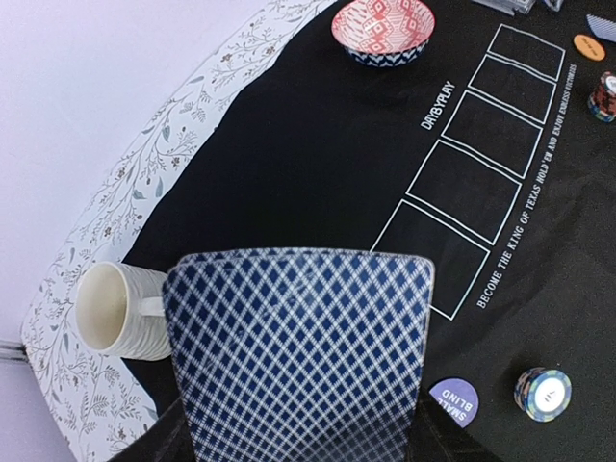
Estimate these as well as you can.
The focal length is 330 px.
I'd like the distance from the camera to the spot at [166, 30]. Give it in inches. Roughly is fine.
15 in.

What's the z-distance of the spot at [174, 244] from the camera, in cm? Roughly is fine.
36 cm.

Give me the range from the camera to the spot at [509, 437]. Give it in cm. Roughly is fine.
20 cm.

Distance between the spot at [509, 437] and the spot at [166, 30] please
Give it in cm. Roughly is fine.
62 cm.

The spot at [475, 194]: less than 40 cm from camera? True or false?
True.

